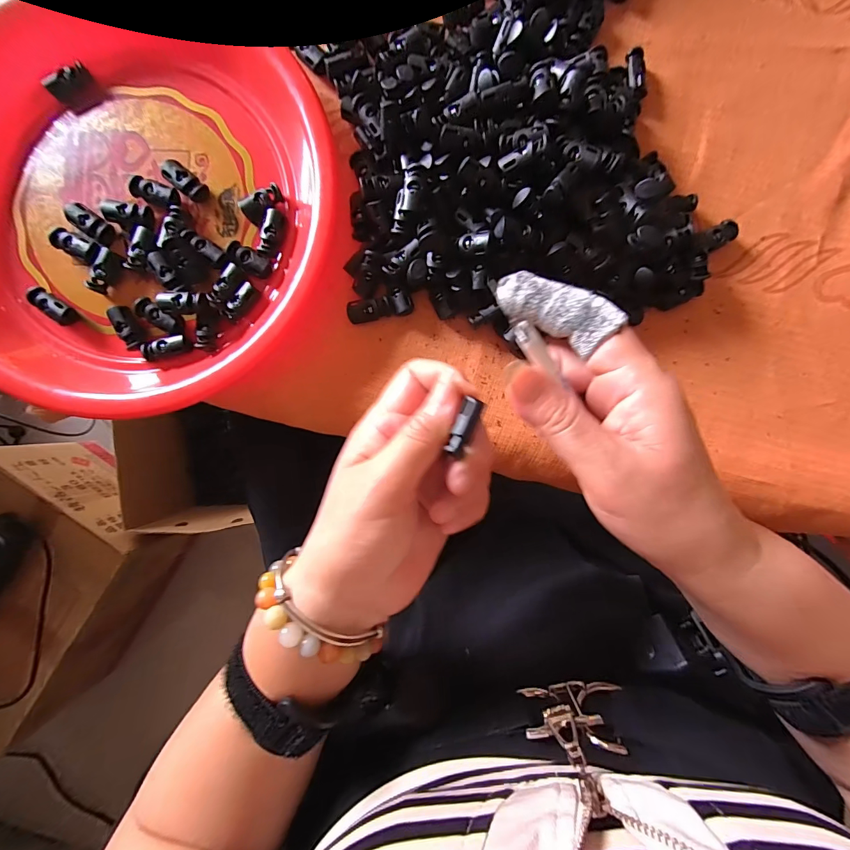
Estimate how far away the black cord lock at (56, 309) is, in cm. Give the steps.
Edge pixels: (28, 290), (76, 323)
Real size ≈ 3.7 cm
Apparent size = √((76 − 28)² + (323 − 290)²) = 58 px
Focal length ≈ 390 px
Depth = focal length × real size ÷ apparent size = 390 × 3.7 ÷ 58 = 24.9 cm
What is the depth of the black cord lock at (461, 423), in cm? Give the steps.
Edge pixels: (476, 398), (451, 458)
Real size ≈ 2.8 cm
Apparent size = √((476 − 451)² + (458 − 398)²) = 65 px
Depth = focal length × real size ÷ apparent size = 390 × 2.8 ÷ 65 = 16.8 cm
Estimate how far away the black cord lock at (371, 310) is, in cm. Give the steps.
Edge pixels: (346, 314), (389, 306)
Real size ≈ 2.7 cm
Apparent size = √((389 − 346)² + (314 − 306)²) = 44 px
Depth = focal length × real size ÷ apparent size = 390 × 2.7 ÷ 44 = 23.9 cm
